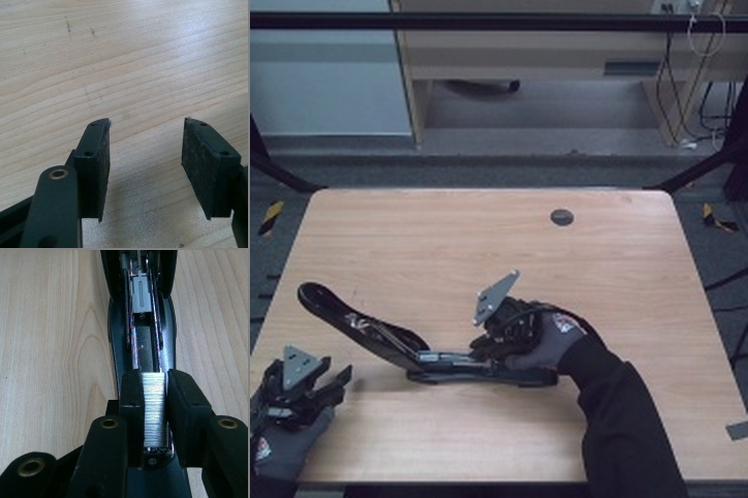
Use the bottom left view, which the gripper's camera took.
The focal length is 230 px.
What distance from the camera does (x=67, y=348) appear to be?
187 millimetres

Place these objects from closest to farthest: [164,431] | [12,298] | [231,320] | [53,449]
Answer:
[164,431]
[53,449]
[231,320]
[12,298]

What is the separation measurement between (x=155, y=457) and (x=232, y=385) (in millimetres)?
79

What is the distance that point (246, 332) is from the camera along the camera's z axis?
17.7 cm

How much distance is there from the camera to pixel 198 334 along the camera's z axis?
7.10 inches

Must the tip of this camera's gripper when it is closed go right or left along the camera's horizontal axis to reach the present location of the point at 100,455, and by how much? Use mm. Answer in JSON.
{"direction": "left", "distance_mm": 20}

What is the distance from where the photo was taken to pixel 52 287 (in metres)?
0.210

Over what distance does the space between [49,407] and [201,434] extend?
127 mm

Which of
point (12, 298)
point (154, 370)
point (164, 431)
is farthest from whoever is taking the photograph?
point (12, 298)

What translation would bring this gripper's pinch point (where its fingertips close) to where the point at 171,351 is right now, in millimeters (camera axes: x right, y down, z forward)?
(19, -22, 44)

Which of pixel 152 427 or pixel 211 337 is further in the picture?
pixel 211 337

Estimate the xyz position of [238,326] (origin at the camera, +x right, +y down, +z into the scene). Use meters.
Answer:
(0.094, -0.039, 0.179)

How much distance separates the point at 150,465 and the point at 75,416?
64mm

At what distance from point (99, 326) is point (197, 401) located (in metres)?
0.134

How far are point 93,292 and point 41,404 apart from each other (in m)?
0.107

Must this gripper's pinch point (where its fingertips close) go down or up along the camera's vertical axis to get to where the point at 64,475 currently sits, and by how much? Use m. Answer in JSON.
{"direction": "down", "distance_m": 0.022}

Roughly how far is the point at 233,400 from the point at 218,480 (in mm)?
110

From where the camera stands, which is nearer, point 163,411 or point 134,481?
point 163,411

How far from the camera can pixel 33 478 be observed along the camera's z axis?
5.4cm

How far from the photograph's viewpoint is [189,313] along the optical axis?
0.616 ft

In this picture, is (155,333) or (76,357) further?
(76,357)

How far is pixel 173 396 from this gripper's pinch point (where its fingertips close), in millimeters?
22

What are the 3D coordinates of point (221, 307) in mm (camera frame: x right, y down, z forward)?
(83, -57, 187)

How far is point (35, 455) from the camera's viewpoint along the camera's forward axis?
62 millimetres

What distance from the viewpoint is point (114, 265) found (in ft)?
0.476

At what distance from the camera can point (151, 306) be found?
0.144 meters

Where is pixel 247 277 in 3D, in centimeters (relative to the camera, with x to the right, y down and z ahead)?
(11.1, -8.7, 19.5)
